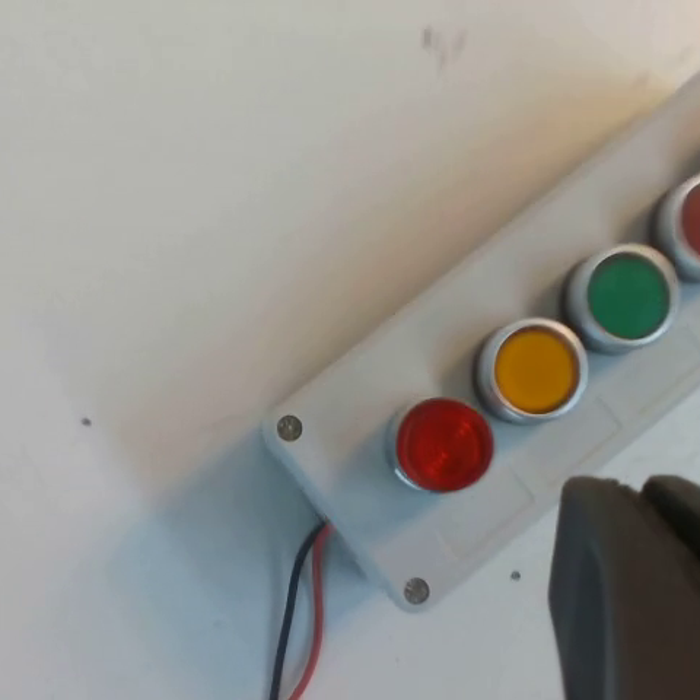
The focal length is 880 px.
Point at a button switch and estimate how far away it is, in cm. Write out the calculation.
Location: (444, 444)
Endpoints: (440, 397), (440, 493)
Apparent size = 493 - 397 = 96 px
Actual size ~ 2.6 cm
Distance = focal length * actual size / apparent size = 880 * 2.6 / 96 = 23.8 cm
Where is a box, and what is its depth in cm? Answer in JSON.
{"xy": [339, 432], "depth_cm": 26.5}
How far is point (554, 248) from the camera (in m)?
0.270
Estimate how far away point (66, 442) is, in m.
0.332
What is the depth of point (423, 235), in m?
0.340
